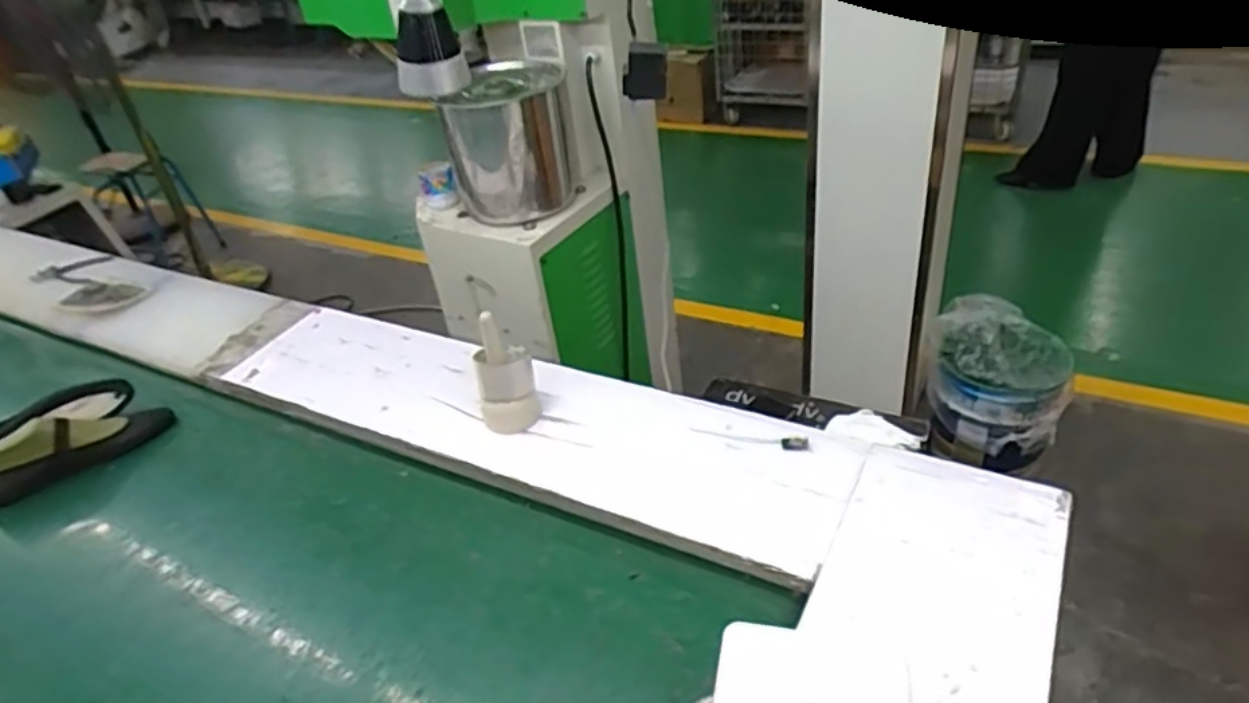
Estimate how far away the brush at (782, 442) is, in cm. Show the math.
Edges: (695, 432), (809, 441)
Physical size across the line of sight ≈ 16.2 cm
Size in the image = sqrt((809 - 695)^2 + (441 - 432)^2) = 114 px
Focal length ≈ 770 px
Depth = focal length * physical size / size in the image = 770 * 16.2 / 114 = 109.4 cm
